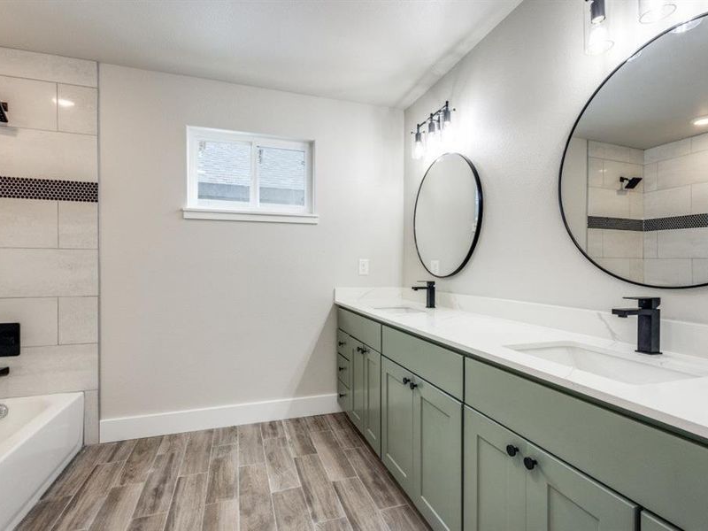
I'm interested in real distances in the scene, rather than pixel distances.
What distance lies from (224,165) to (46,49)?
1.14 metres

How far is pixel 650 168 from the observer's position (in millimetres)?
1175

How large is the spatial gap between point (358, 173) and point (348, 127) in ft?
1.19

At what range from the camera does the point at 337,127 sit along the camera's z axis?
2.78 m

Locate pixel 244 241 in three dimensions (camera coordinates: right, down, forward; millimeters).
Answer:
(-775, -173, 2588)

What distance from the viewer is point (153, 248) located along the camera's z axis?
2425 mm

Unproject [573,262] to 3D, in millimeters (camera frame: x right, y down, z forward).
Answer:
(910, -13, 1476)

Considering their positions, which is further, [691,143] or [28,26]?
[28,26]

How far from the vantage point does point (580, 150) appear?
4.67ft

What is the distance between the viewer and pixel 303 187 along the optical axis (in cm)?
281

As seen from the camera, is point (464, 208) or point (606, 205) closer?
point (606, 205)

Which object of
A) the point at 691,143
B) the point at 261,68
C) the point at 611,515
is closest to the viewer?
the point at 611,515

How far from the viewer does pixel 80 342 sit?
7.52 ft

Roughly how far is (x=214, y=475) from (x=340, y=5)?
2.49m

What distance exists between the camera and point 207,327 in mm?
2523

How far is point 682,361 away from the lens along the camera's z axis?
1.05 m

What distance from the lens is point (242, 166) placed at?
8.78 feet

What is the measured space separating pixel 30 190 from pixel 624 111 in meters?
3.05

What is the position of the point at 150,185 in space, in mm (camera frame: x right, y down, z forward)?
(-1342, -528, 2412)

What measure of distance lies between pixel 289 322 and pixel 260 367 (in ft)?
1.25

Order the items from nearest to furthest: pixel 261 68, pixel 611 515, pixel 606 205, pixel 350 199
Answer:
1. pixel 611 515
2. pixel 606 205
3. pixel 261 68
4. pixel 350 199

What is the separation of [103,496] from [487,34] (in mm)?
3088

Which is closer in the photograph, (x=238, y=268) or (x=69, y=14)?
(x=69, y=14)
